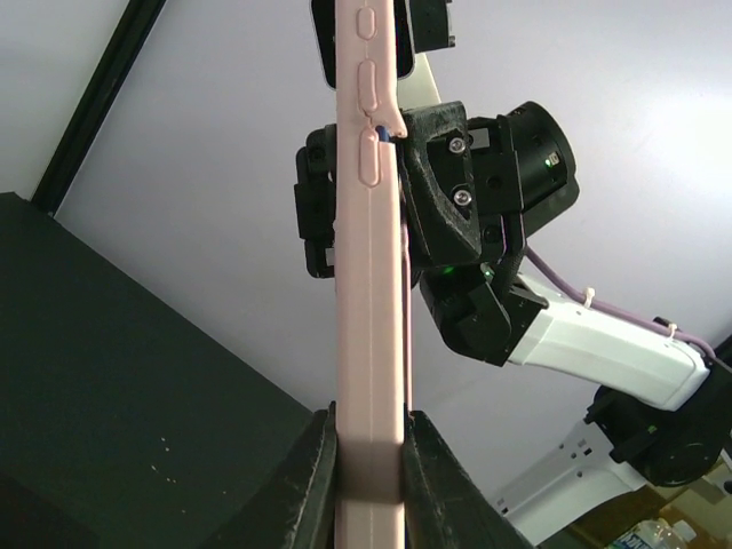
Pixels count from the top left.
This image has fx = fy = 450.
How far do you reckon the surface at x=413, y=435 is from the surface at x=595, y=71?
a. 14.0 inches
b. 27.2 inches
b. 27.2 inches
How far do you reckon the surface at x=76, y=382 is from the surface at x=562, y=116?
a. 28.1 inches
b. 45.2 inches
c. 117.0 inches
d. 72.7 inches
a. 28.1 inches
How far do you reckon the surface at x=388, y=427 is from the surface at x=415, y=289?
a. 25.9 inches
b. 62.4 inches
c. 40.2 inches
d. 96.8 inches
a. 25.9 inches
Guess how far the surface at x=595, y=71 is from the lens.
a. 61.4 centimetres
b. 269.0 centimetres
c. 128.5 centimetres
a. 61.4 centimetres
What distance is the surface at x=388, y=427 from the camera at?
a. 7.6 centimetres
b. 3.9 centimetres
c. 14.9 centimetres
a. 7.6 centimetres
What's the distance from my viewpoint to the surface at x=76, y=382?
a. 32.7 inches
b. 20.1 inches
b. 20.1 inches
